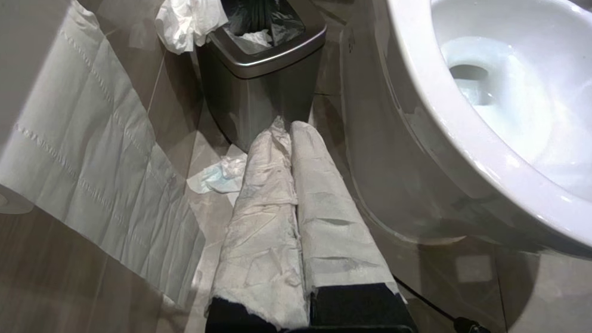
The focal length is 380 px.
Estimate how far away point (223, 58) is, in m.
0.60
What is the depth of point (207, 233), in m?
0.79
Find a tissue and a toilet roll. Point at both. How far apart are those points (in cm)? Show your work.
Tissue: pixel (192, 14), depth ≈ 61.7 cm
Toilet roll: pixel (14, 113), depth ≈ 16.6 cm
Difference across the image ≈ 21.2 cm
Depth difference = 61.7 - 16.6 = 45.1 cm
Total distance = √(difference across the image² + depth difference²) = √(21.2² + 45.1²) = 49.8 cm
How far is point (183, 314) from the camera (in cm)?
70.5
